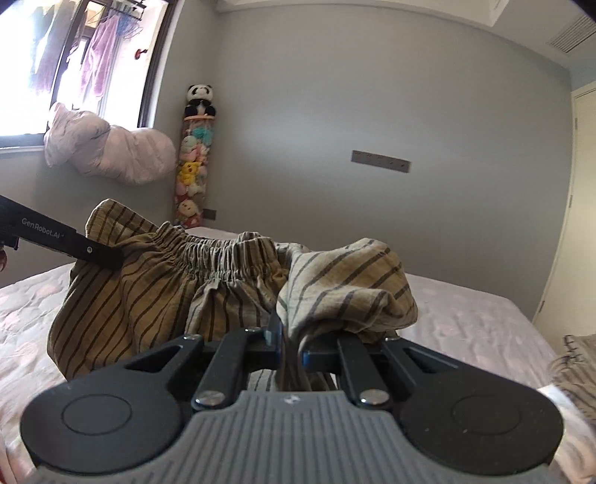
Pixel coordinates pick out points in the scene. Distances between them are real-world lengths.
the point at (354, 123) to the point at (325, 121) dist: 22 centimeters.
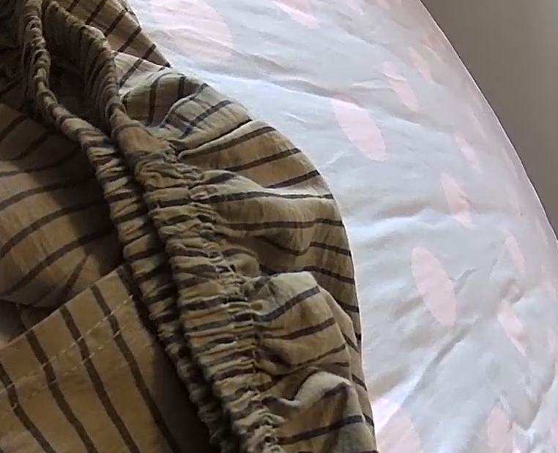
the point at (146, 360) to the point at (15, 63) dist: 12 centimeters.
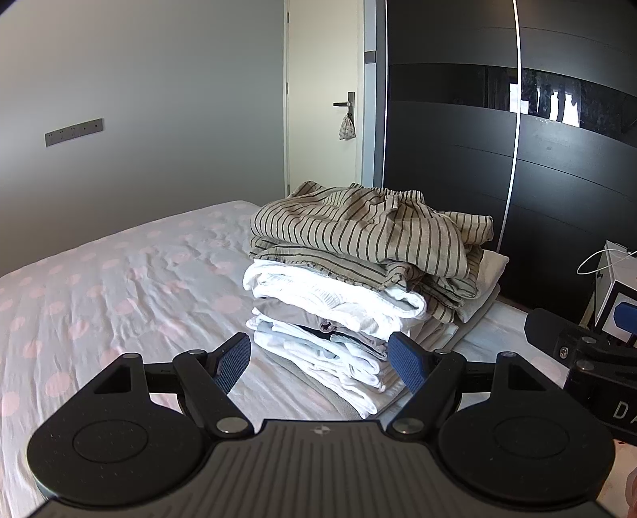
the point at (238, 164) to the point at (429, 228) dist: 217 centimeters.
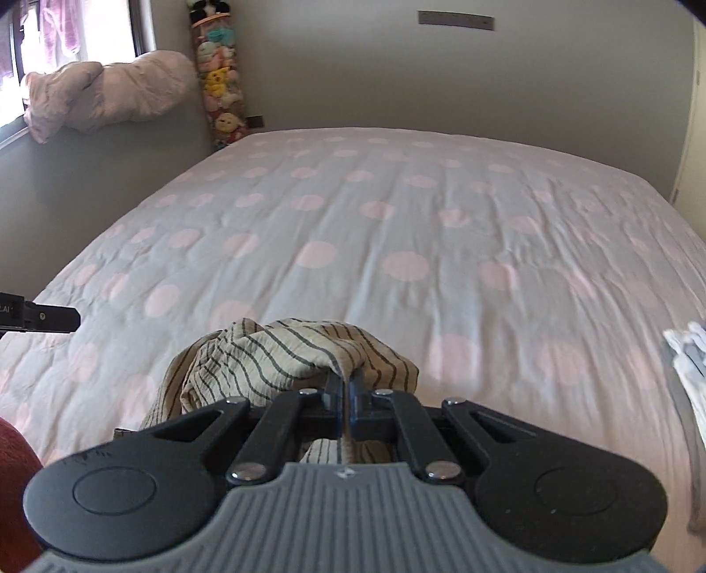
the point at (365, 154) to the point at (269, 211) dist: 39 centimeters.
